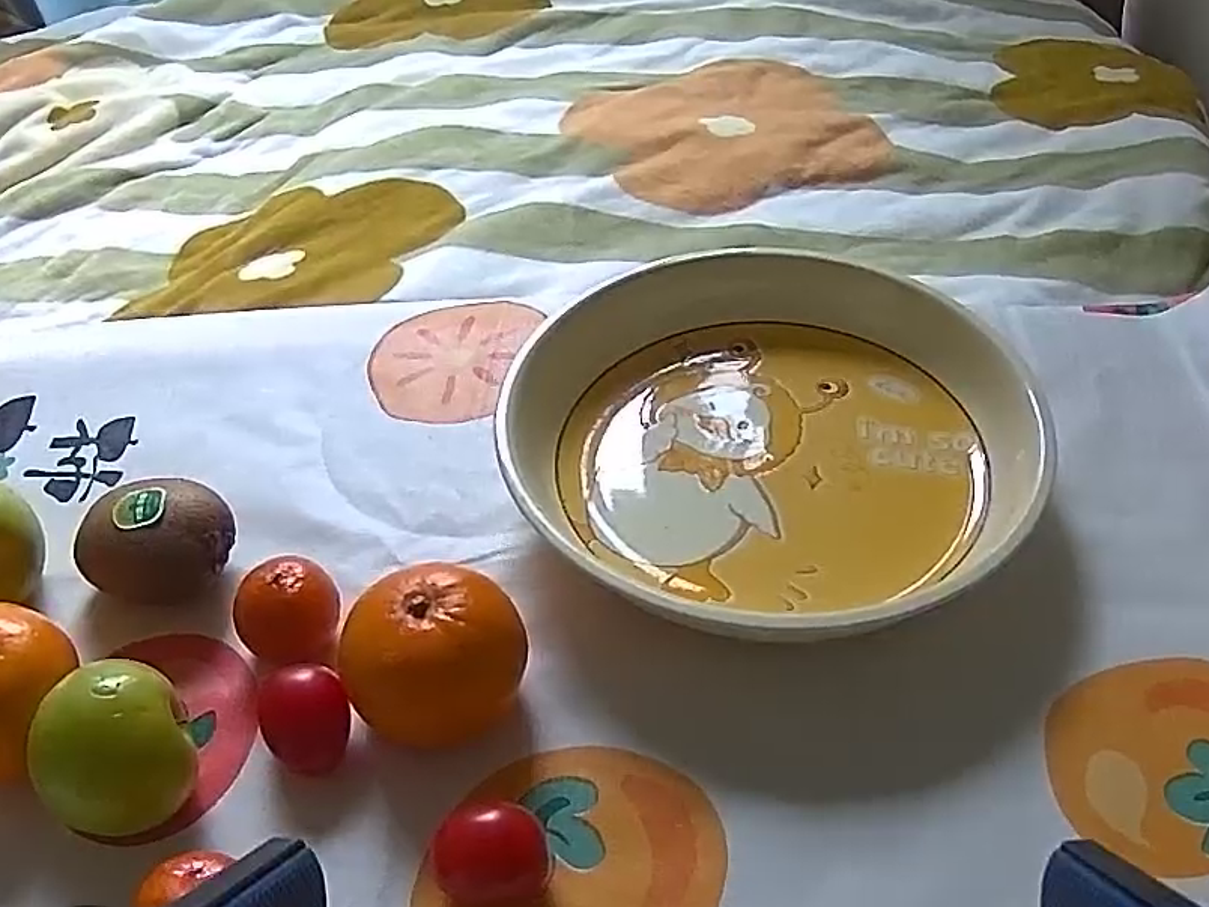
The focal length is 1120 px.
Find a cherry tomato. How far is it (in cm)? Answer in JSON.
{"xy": [487, 852], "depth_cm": 30.0}
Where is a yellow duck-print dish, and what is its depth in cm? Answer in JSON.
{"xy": [772, 444], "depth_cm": 42.3}
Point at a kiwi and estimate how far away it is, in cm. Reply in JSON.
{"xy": [152, 539], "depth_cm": 36.1}
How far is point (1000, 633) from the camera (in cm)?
37.1
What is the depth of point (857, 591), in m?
0.377
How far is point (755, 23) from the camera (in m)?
1.069
